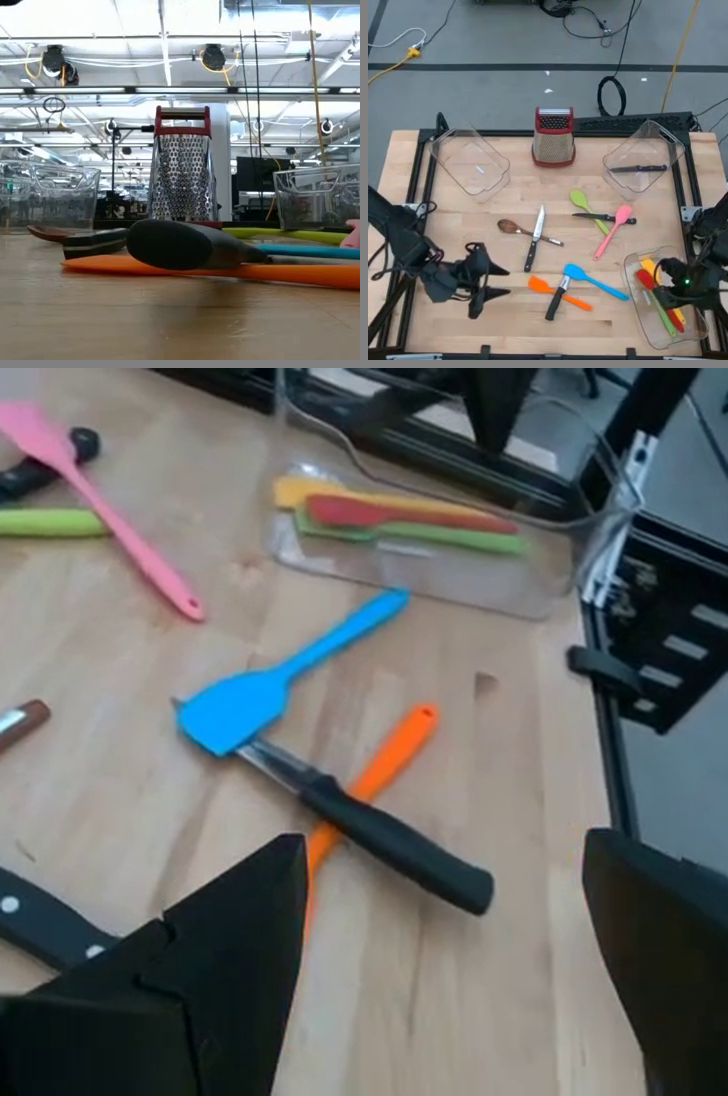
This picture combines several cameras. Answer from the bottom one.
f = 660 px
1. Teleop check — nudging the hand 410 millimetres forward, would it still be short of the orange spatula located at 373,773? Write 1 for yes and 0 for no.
0
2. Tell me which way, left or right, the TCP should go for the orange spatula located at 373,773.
left
